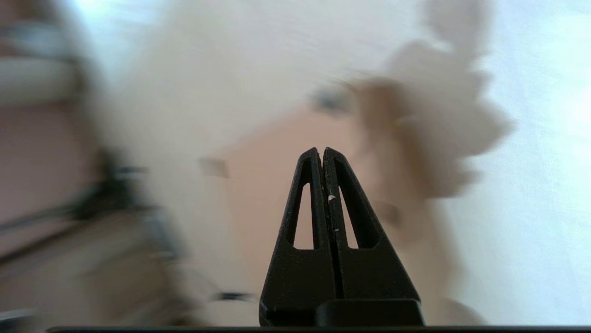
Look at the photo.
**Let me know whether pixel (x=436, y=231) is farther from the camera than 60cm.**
no

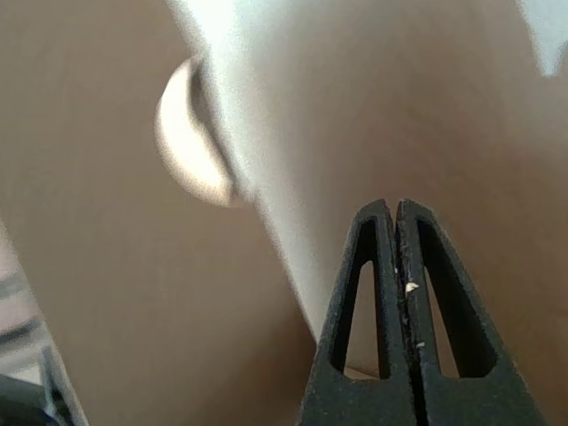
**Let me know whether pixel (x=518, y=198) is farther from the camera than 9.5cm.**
yes

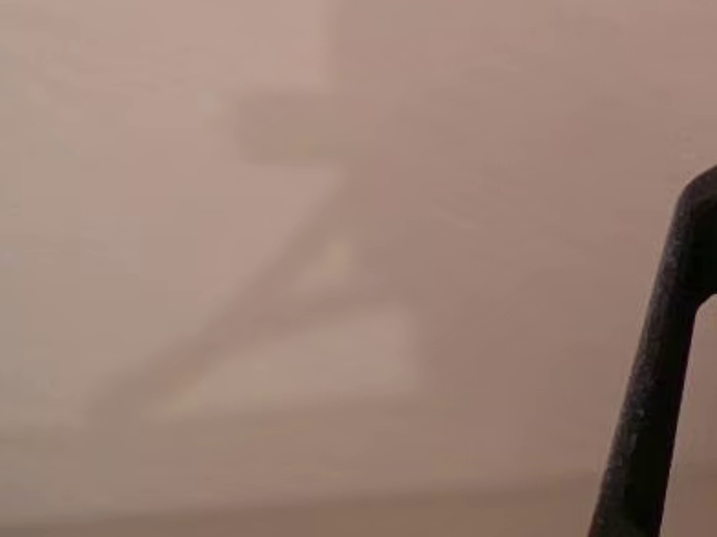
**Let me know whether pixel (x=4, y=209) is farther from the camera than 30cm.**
no

